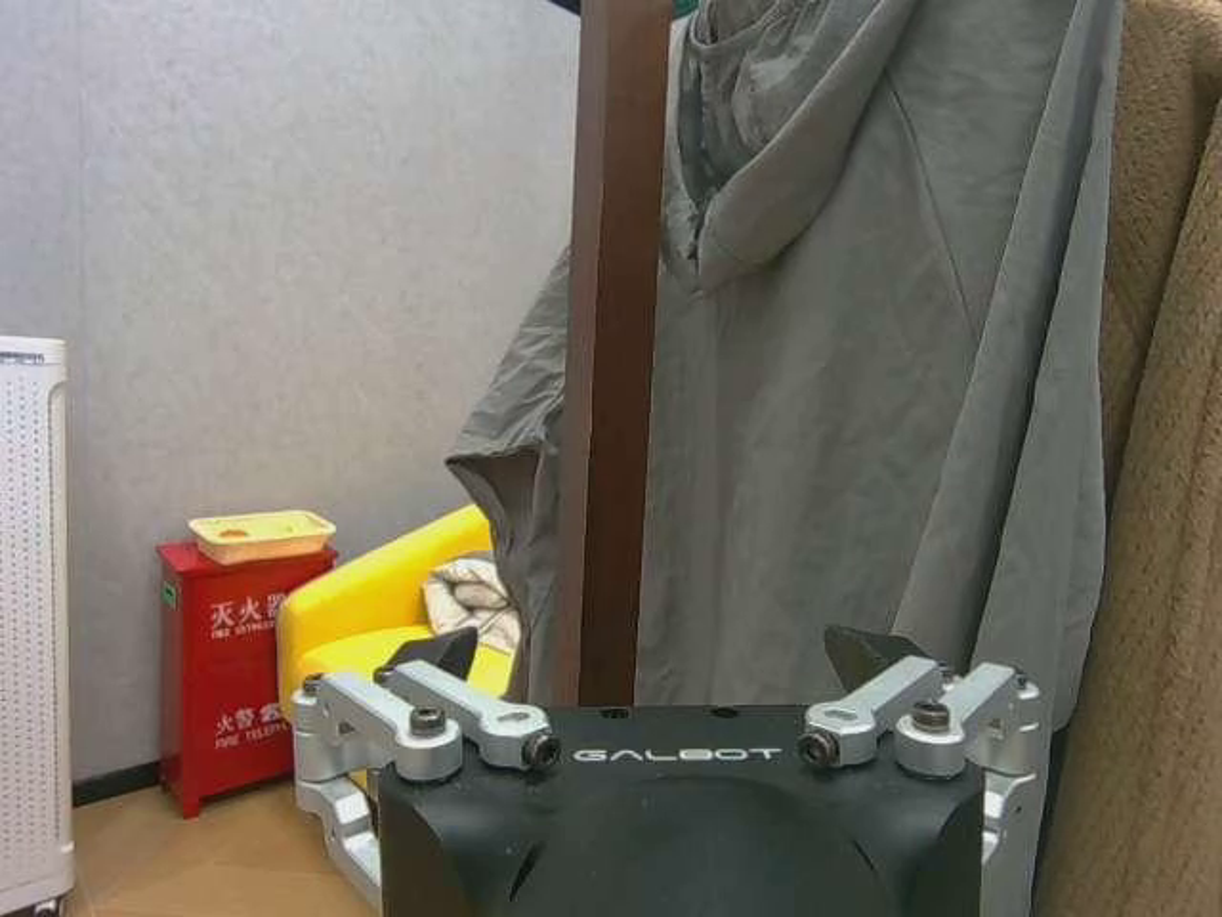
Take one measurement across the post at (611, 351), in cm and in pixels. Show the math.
Physical span ~ 4.7 cm
Opposite edges: (568, 349), (652, 353)
Span in pixels = sqrt((652 - 568)**2 + (353 - 349)**2) = 84 px
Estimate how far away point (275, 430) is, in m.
1.896
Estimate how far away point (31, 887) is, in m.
1.324
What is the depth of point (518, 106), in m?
2.258
